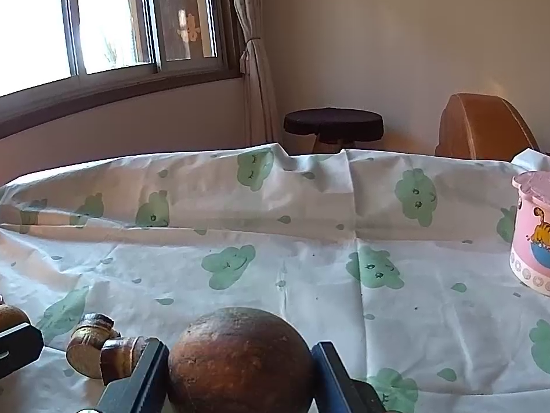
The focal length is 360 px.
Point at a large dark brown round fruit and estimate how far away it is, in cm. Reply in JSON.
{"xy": [241, 370], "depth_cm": 9.4}
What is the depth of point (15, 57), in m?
1.048
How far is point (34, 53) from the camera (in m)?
1.114
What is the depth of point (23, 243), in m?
0.384
